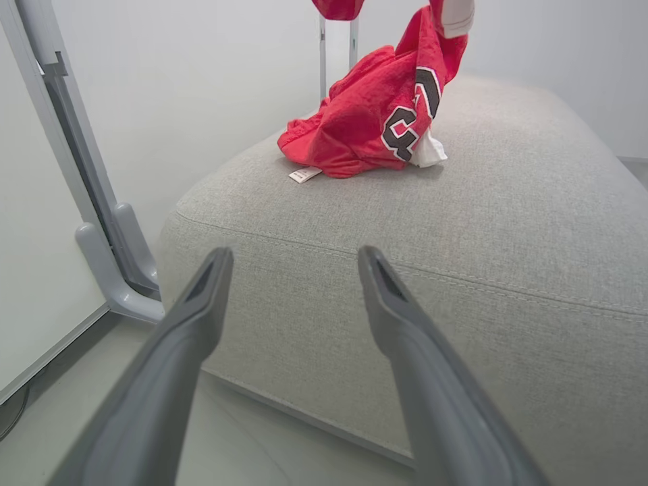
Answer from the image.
Operator: Which one is more distant from the lens: the white tag @ (x=304, y=174) or the spot at (x=300, y=260)?
Robot: The white tag @ (x=304, y=174)
Operator: Camera distance of the spot at (x=334, y=104)? Measure in mm.
Robot: Around 341 mm
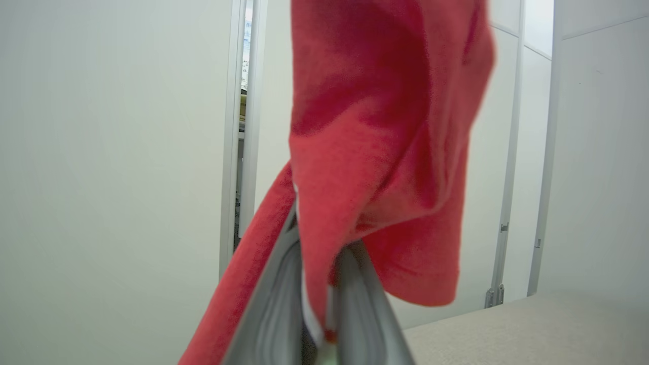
Operator: Which one is more distant from the lens: the spot at (x=549, y=284) or the spot at (x=63, y=321)?
Robot: The spot at (x=549, y=284)
Operator: Camera distance of the spot at (x=236, y=173)? Measure in mm.
Robot: Around 607 mm
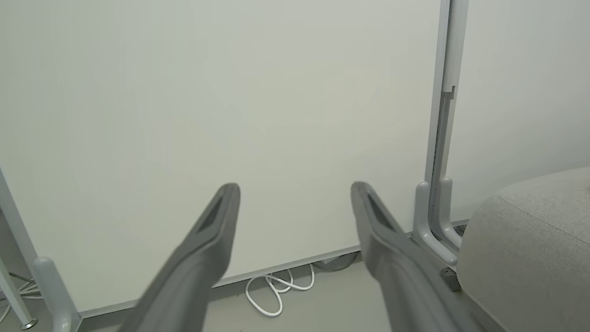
Operator: Which one is more distant from the lens: the grey seat @ (x=569, y=262) or the spot at (x=13, y=174)?
Robot: The spot at (x=13, y=174)
Operator: Camera distance of the spot at (x=132, y=198)? Measure in mm.
Robot: Around 639 mm
